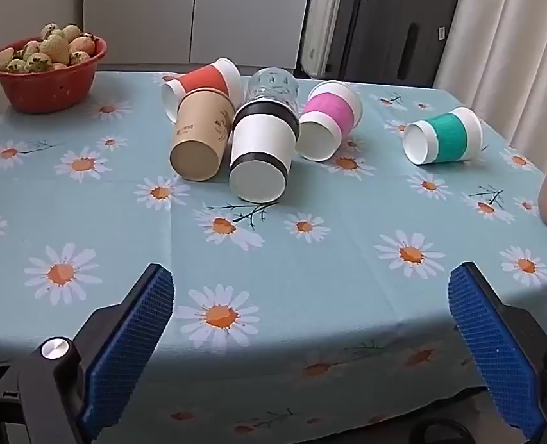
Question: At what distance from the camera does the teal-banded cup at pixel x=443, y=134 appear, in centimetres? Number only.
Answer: 44.7

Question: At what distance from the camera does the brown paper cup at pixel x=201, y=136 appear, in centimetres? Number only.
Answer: 36.8

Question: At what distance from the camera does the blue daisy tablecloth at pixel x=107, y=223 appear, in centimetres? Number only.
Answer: 33.4

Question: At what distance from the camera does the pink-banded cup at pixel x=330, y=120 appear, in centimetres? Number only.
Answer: 42.7

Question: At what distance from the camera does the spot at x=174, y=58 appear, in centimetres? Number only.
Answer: 163.5

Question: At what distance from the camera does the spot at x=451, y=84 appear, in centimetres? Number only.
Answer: 129.3

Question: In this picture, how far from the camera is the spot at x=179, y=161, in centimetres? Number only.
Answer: 38.0

